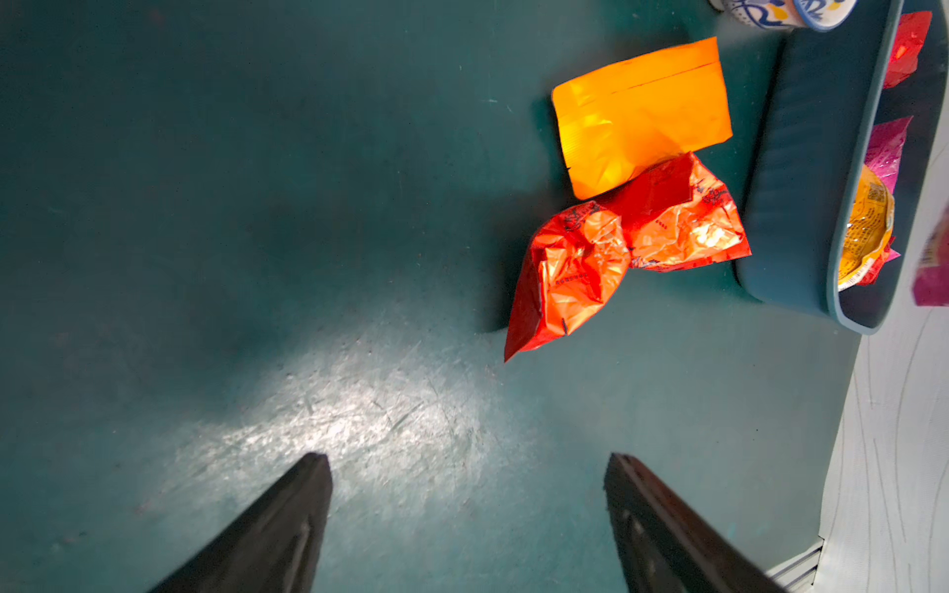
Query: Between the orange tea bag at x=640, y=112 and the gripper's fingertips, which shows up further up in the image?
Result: The orange tea bag at x=640, y=112.
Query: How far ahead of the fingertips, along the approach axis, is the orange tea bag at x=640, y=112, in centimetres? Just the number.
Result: 13.3
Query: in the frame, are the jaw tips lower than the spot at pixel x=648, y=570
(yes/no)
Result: No.
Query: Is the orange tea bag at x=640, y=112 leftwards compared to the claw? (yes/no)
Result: No.
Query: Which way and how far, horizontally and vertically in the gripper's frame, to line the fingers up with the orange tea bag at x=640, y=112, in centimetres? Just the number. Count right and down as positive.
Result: 8.9, -8.7
